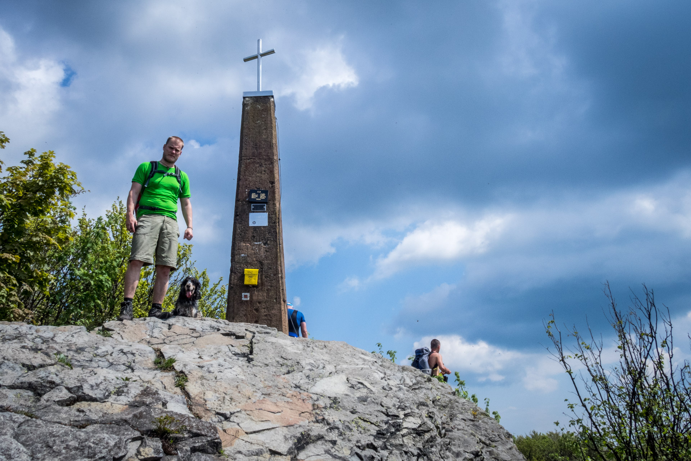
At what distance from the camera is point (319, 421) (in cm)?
399

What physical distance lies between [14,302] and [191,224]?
4608mm

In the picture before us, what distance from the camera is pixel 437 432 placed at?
15.5ft

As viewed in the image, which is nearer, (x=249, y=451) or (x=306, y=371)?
(x=249, y=451)

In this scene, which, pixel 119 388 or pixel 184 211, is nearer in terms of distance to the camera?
pixel 119 388

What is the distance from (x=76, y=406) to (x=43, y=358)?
782mm

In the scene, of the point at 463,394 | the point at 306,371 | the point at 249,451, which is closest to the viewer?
the point at 249,451

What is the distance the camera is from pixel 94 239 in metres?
10.7

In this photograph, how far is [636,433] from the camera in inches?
204

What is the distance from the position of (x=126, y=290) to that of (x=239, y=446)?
280 centimetres

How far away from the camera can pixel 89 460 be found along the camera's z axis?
9.10 feet

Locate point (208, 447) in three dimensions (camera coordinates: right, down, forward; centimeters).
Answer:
(-97, 154, 321)

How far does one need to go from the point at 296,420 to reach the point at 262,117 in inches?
211

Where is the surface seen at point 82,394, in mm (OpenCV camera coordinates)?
(-2002, 1254, 3434)

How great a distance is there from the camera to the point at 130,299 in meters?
5.37

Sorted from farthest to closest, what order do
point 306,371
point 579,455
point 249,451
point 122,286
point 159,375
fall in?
point 122,286
point 579,455
point 306,371
point 159,375
point 249,451

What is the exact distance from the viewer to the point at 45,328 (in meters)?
4.55

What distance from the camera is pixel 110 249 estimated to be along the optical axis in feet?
34.7

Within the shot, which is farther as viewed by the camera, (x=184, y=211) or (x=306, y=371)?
(x=184, y=211)

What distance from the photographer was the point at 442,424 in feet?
16.4

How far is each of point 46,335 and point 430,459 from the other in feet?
12.7

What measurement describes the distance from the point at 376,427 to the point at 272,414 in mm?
1041

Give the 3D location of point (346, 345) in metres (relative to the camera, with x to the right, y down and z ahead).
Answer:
(0.01, 1.53, 5.99)
